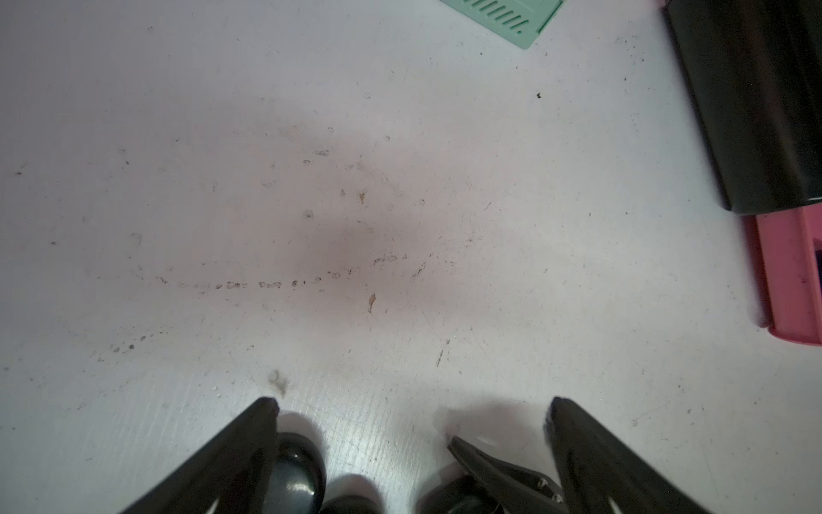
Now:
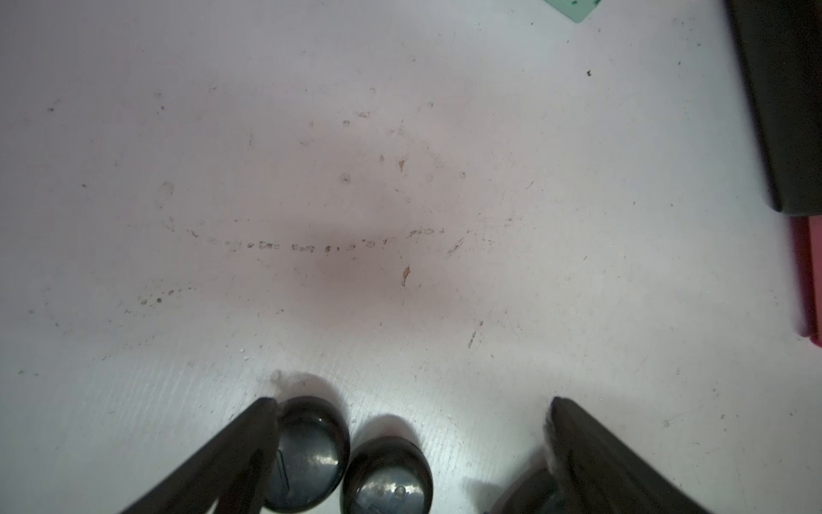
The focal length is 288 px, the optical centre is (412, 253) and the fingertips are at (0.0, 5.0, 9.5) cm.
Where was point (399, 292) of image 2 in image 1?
[366, 319]
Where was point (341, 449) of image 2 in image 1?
[316, 479]
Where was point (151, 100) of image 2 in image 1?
[116, 156]
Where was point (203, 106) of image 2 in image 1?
[167, 157]
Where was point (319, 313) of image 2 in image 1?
[288, 346]
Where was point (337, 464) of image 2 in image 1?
[313, 496]
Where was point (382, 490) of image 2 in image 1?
out of view
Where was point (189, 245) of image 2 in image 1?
[158, 291]
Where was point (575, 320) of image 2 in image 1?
[539, 330]
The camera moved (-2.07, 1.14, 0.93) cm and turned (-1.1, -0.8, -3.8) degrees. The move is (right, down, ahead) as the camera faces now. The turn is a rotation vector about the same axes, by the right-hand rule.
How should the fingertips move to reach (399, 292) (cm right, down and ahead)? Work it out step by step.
Same point in image 1: (366, 319)
Lens distortion: small
Corrected for the turn = (366, 319) rotated by (1.1, 0.8, 3.8) degrees = (366, 310)
Shift in x = 366 - 399 = -33 px
Pixels from centre = 366 - 412 = -46 px
Depth = (focal length × move right - pixels from centre × move ahead) / shift = (288 × (-2.07) - (-46) × 0.93) / (-33) = (-596.16 - (-42.78)) / (-33) = -553.38 / (-33) = 16.8 cm
Right of the camera = (x - centre x) × depth / focal length = (399 - 412) × 16.8 / 288 = -0.8 cm
Down from the camera = (y - centre y) × depth / focal length = (292 - 253) × 16.8 / 288 = 2.3 cm
Offset = (right, down, depth) - fingertips = (-0.8, 2.3, 16.8) - (0.0, 5.0, 9.5) = (-0.8, -2.7, 7.3) cm
Between the fingers? no
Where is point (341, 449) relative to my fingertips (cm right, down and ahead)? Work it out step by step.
Same point in image 1: (316, 479)
Lens distortion: small
Corrected for the turn = (316, 479) rotated by (1.1, 0.8, 3.8) degrees = (308, 463)
Shift in x = 308 - 341 = -33 px
Pixels from centre = 308 - 412 = -104 px
Depth = (focal length × move right - pixels from centre × move ahead) / shift = (288 × (-2.07) - (-104) × 0.93) / (-33) = (-596.16 - (-96.72)) / (-33) = -499.44 / (-33) = 15.1 cm
Right of the camera ≈ -3.7 cm
Down from the camera ≈ 9.7 cm
Offset = (right, down, depth) - fingertips = (-3.7, 9.7, 15.1) - (0.0, 5.0, 9.5) = (-3.7, 4.7, 5.6) cm
Between the fingers? no
